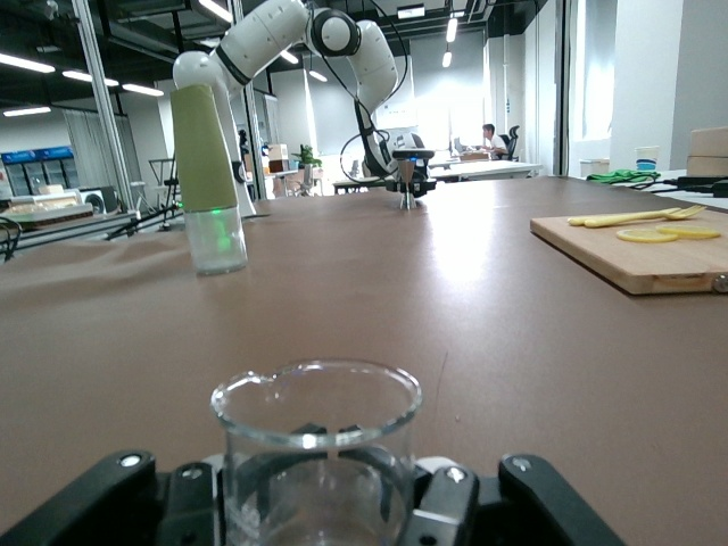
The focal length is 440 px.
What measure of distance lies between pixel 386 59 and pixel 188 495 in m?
1.130

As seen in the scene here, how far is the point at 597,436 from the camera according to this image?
0.195m

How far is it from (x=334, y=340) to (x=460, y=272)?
0.659 ft

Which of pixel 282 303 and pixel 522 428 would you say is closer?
pixel 522 428

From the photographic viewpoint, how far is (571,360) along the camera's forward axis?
266 millimetres

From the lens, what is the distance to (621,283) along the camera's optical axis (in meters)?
0.376

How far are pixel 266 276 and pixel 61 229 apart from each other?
4.921 ft

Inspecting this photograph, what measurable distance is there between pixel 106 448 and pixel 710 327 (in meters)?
0.372

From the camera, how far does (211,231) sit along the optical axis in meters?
0.569

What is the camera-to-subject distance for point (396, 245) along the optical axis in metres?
0.655

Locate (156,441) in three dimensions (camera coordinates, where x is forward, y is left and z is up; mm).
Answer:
(221, 106, -84)

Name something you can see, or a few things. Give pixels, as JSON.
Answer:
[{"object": "beaker", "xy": [315, 438]}]

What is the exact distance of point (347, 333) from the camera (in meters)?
0.338

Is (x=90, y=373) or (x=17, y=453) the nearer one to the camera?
(x=17, y=453)

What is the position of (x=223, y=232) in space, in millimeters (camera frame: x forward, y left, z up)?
(577, 188, 56)

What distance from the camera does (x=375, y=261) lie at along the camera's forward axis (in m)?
0.568

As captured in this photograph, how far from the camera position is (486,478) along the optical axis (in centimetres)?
11.2

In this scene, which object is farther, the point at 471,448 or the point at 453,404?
the point at 453,404
